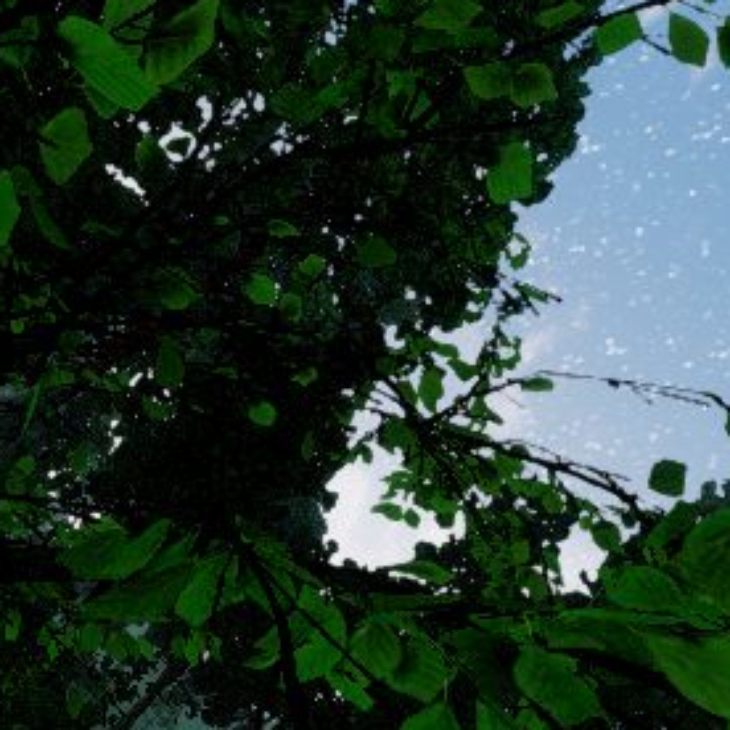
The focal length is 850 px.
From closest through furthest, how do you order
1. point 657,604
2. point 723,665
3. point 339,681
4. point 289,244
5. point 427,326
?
point 723,665 → point 339,681 → point 657,604 → point 427,326 → point 289,244

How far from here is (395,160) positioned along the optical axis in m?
35.8

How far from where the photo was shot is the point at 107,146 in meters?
41.9

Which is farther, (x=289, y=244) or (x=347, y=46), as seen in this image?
(x=289, y=244)

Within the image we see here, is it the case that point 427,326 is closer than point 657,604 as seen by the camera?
No

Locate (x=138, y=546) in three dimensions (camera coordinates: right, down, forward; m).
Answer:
(-0.87, 0.70, 3.10)

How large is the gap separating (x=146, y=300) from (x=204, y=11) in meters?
3.68

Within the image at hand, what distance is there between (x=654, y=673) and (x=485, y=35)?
9.98 feet

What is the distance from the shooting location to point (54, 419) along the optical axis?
64718mm

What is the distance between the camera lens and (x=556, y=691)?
209 cm

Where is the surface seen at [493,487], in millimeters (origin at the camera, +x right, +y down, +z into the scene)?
(773, 801, 5563)

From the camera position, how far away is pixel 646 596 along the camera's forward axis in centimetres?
365

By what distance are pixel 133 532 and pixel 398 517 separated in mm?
26541

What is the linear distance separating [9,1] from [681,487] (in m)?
4.45

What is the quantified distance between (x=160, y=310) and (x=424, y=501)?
5.91 m

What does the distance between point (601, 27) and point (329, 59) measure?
126 centimetres

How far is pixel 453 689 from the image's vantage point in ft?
170

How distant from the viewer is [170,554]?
2.83 meters

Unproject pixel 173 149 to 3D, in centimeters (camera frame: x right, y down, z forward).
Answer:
(-137, -150, 589)

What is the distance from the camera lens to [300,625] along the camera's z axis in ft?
7.68

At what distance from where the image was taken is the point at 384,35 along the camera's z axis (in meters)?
4.30

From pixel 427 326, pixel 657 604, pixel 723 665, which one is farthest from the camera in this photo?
pixel 427 326

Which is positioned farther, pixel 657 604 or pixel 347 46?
pixel 347 46
